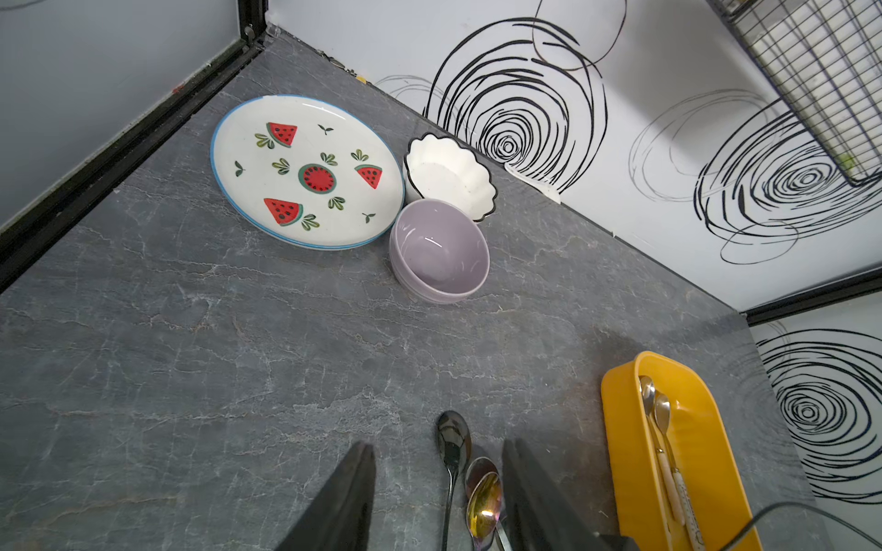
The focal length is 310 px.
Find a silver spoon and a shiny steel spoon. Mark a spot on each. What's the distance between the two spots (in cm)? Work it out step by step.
Silver spoon: pixel (678, 515), depth ≈ 39.0 cm
Shiny steel spoon: pixel (485, 503), depth ≈ 28.7 cm
Offset across the image ≈ 27.5 cm
Depth offset = 39.0 − 28.7 = 10.3 cm
Straight-line distance = √(offset across the image² + depth offset²) = √(27.5² + 10.3²) = 29.4 cm
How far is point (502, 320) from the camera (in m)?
0.409
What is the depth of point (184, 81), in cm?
39.1
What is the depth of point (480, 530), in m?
0.282
